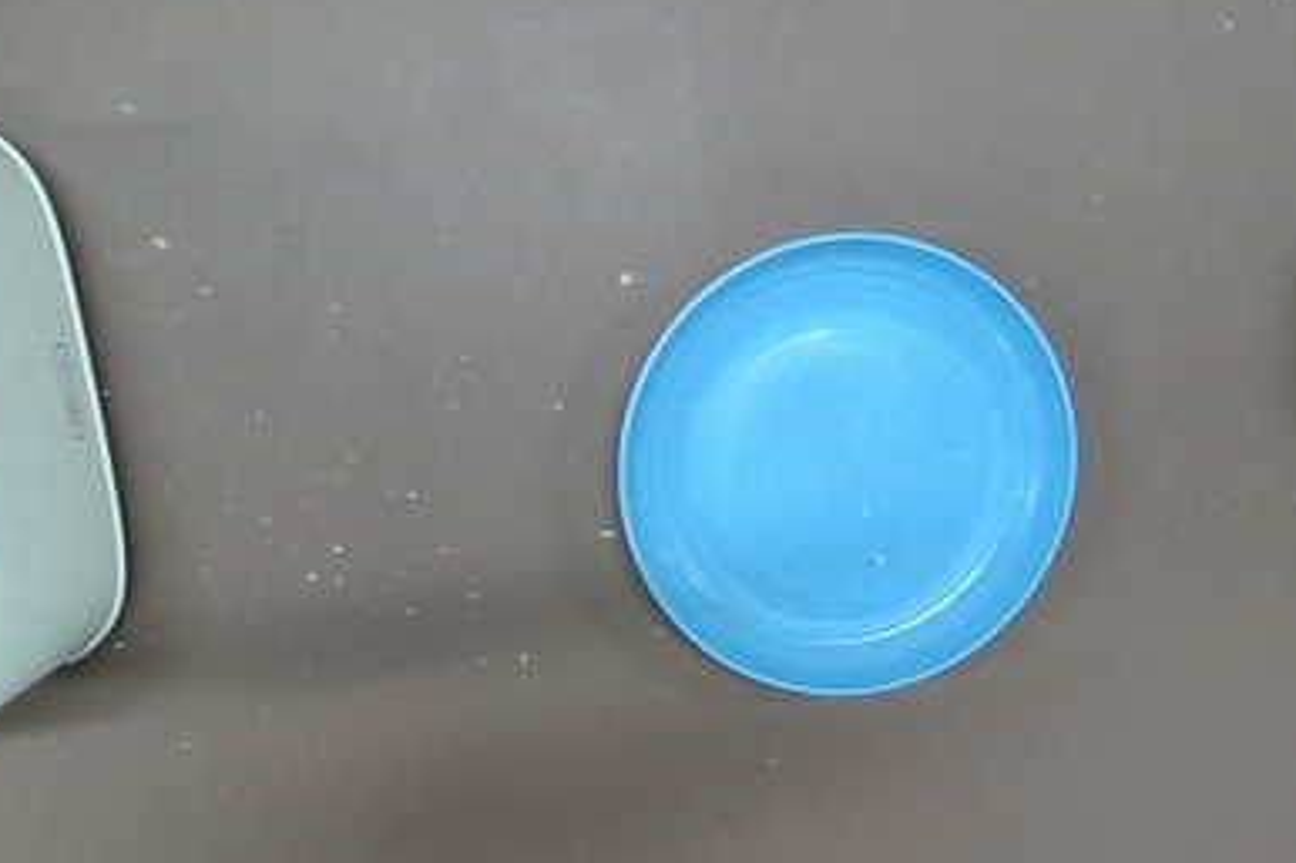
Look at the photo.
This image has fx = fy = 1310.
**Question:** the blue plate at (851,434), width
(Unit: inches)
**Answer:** 7.8 inches

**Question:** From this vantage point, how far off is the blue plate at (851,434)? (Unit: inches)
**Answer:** 22.5 inches

